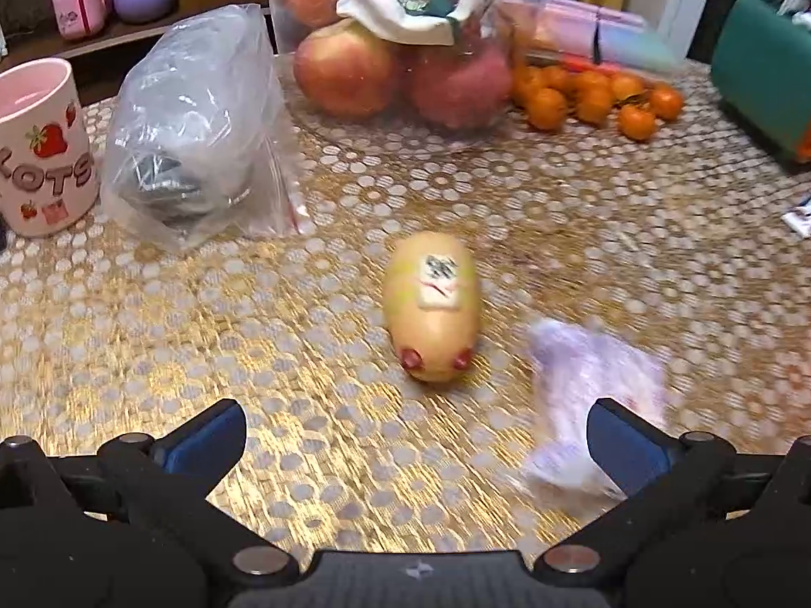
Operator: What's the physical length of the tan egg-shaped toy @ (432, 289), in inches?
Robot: approx. 2.9 in
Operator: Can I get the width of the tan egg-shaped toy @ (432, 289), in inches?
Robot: approx. 1.8 in
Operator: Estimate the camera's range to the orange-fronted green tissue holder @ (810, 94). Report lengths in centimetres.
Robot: approx. 37.1 cm
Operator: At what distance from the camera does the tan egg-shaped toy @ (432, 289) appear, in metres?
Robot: approx. 0.238 m
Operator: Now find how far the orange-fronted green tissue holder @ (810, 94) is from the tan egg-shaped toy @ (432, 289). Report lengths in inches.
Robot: approx. 16.5 in
